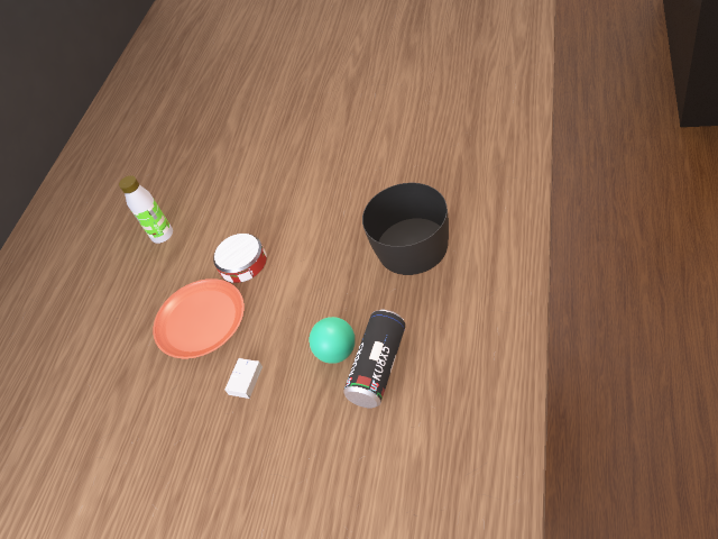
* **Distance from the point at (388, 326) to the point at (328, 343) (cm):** 8.8 centimetres
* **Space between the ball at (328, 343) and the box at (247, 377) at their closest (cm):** 8.4 centimetres
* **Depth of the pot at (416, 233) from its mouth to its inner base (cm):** 7.5 centimetres
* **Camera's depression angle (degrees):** 49°
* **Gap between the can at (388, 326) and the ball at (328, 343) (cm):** 1.0 centimetres
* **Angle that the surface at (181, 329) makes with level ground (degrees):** 0°
